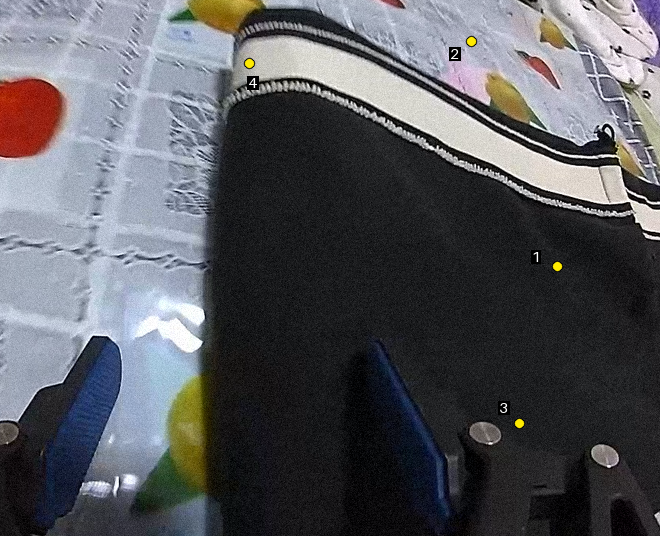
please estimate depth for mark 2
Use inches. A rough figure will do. 15 inches
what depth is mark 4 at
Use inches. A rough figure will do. 7 inches
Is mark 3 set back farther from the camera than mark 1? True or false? false
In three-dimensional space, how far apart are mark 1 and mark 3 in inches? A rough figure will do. 3 inches
